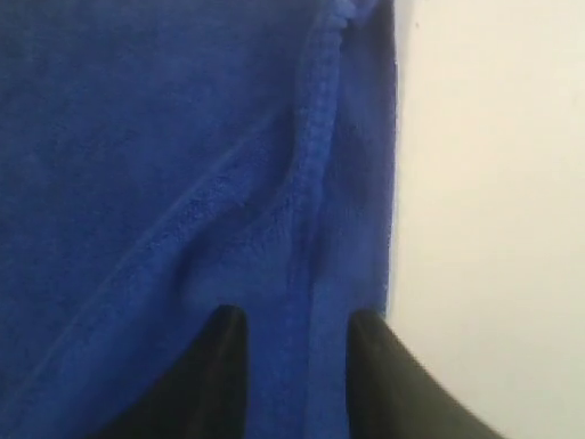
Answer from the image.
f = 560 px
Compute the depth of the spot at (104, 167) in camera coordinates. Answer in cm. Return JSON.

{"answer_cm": 17.9}

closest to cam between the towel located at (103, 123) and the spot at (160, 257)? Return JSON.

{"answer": "spot at (160, 257)"}

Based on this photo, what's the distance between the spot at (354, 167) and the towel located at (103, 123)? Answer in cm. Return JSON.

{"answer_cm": 8.3}

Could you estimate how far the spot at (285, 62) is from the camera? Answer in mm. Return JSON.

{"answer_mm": 177}

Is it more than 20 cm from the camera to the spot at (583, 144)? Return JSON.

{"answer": false}

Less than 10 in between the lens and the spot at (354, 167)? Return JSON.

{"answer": true}

